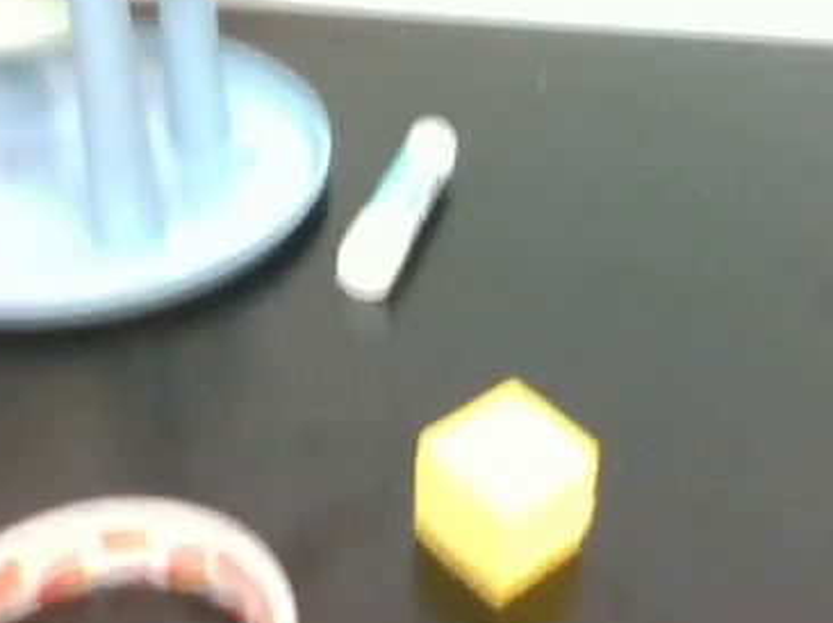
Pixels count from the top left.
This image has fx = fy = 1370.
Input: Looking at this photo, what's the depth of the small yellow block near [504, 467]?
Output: I'd say 39.6 centimeters.
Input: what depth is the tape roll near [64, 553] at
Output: It's 39.0 centimeters away.
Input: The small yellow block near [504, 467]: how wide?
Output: Roughly 6.0 centimeters.
